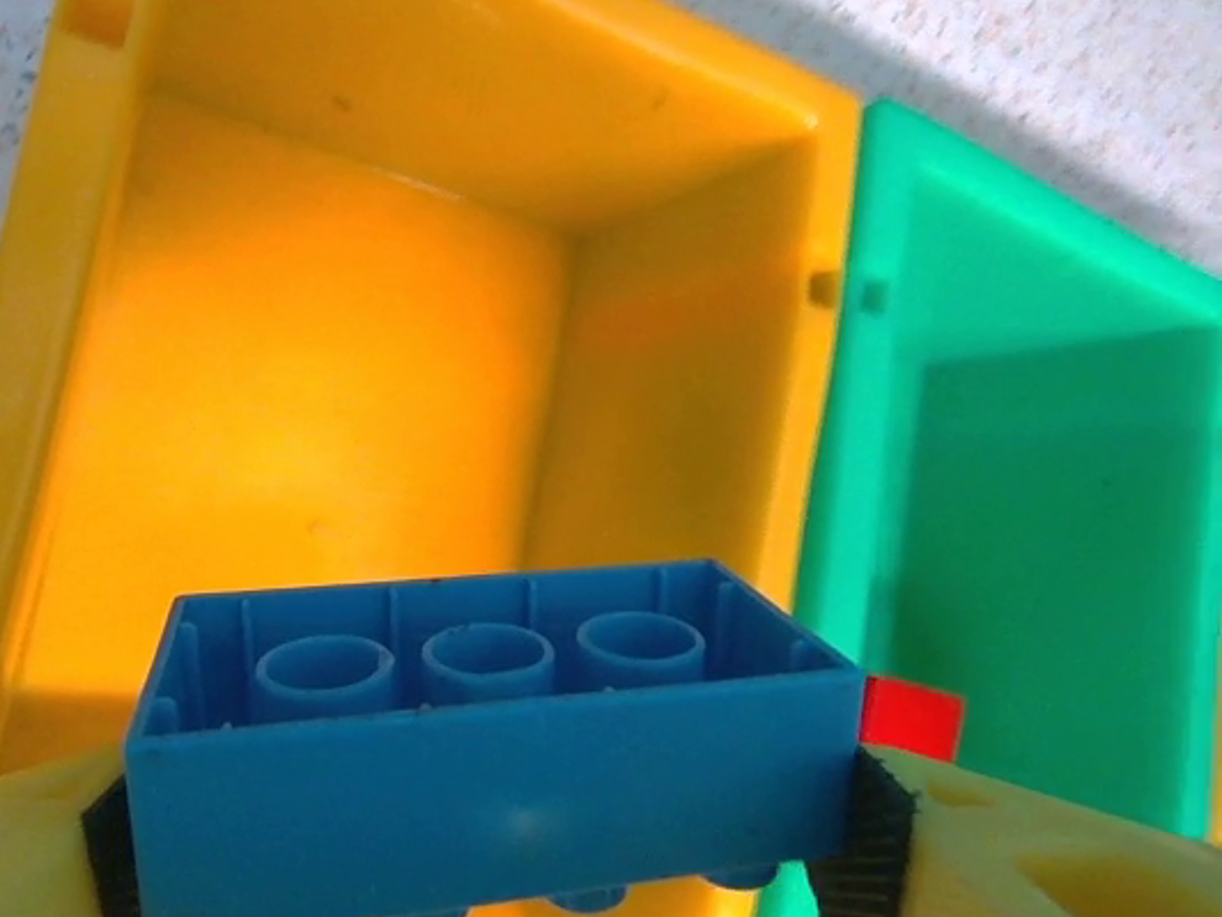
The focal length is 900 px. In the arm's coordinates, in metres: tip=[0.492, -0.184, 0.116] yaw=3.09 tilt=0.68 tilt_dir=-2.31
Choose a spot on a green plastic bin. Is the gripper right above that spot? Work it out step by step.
Green plastic bin: at (1016, 527)
Where the gripper would land: (498, 791)
Error right in the picture: about 0.177 m
Error up in the picture: about 0.023 m
Picture right, in the arm's axes = (cos(yaw), sin(yaw)) = (cos(3.09), sin(3.09)) = (-0.999, 0.052)
Picture up, in the arm's axes = (-sin(yaw), cos(yaw)) = (-0.052, -0.999)
Move = error right * picture right + error up * picture up = 0.177 * (-0.999, 0.052) + 0.023 * (-0.052, -0.999) = (-0.178, -0.014) m
New position = tip + move = (0.492, -0.184) + (-0.178, -0.014) = (0.314, -0.198) m
Length of the move = sqrt((-0.178)^2 + (-0.014)^2) = 0.179 m
Lined up (within 0.02 m)? 0.179 >= 0.02, so no
